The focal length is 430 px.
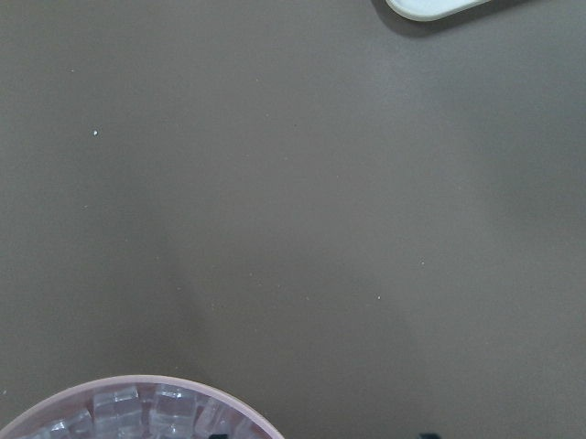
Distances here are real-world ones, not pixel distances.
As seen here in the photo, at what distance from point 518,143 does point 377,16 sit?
155mm

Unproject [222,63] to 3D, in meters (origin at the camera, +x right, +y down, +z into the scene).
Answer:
(-0.059, -0.130, 0.351)

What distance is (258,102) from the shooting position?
344mm

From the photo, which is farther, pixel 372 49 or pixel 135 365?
pixel 372 49

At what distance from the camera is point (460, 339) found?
0.305m

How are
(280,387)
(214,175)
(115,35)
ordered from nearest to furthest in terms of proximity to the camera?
(280,387) → (214,175) → (115,35)

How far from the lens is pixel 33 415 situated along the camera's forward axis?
0.209 m

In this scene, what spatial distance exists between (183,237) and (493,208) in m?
0.236

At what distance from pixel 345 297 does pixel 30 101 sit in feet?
0.978

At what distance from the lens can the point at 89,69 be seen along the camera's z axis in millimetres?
351

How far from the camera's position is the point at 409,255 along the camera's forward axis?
0.318 meters

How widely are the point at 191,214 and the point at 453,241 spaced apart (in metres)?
0.199

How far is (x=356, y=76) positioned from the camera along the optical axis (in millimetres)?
347

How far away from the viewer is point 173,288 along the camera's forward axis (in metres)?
0.315

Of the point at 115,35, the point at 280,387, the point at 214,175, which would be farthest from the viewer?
the point at 115,35

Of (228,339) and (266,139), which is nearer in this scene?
(228,339)

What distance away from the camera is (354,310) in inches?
12.23

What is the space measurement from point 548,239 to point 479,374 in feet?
0.374

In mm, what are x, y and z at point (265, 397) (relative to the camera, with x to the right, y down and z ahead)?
(-19, 124, 299)

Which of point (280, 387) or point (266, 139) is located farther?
point (266, 139)

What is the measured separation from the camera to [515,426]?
293 mm

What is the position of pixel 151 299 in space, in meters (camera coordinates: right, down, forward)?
(-0.104, 0.057, 0.314)

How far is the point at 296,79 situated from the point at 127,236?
0.598 feet
